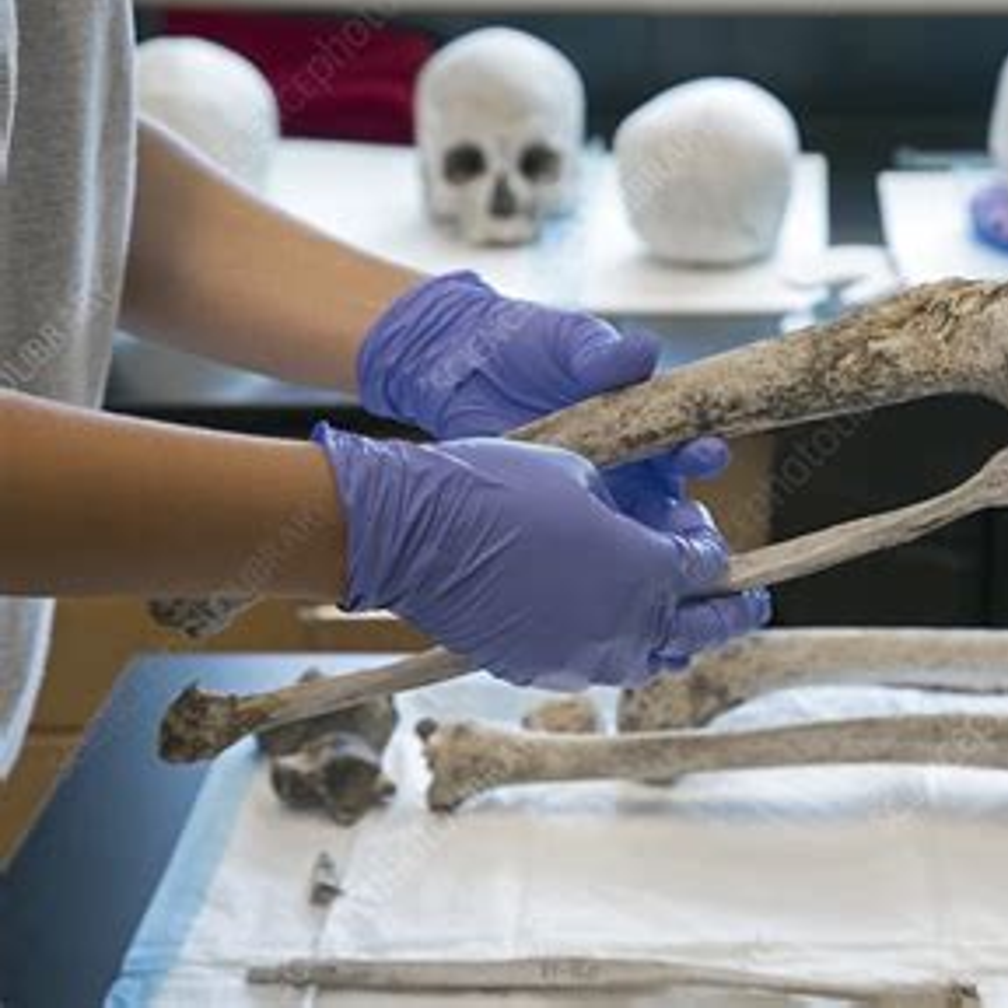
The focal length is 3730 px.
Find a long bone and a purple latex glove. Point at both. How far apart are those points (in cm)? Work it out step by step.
Long bone: at (803, 383), depth: about 152.5 cm
Purple latex glove: at (530, 561), depth: about 148.8 cm
Difference in the image plane: about 13.0 cm
Depth difference = 152.5 - 148.8 = 3.7 cm
Straight-line distance = sqrt(difference in the image plane^2 + depth difference^2) = sqrt(13.0^2 + 3.7^2) = 13.5 cm
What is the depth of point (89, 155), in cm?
160.0
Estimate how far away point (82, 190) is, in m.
1.598
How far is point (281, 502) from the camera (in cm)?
146.4
